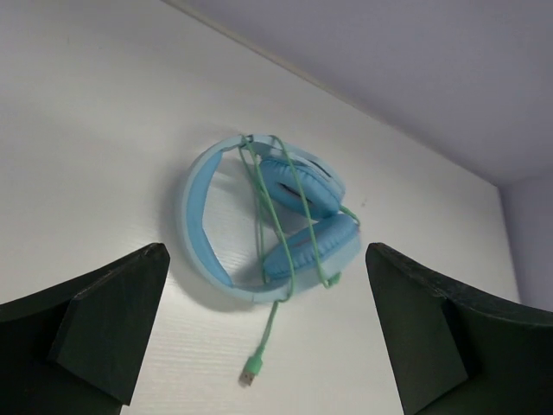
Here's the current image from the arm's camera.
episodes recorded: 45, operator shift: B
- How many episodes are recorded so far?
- 45 episodes
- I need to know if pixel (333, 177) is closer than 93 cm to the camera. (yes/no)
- yes
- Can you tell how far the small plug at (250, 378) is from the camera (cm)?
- Judging by eye, the small plug at (250, 378) is 36.2 cm from the camera.
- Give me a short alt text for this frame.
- Light blue headphones with a green cable lying on a white surface between two dark gripper fingers.
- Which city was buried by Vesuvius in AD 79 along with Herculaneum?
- Pompeii
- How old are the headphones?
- Can't tell from a photo.
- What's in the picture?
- A pair of blue over-ear headphones with a green USB cable draped around them, on a white surface next to a pale wall, with black gripper fingers at the bottom corners.
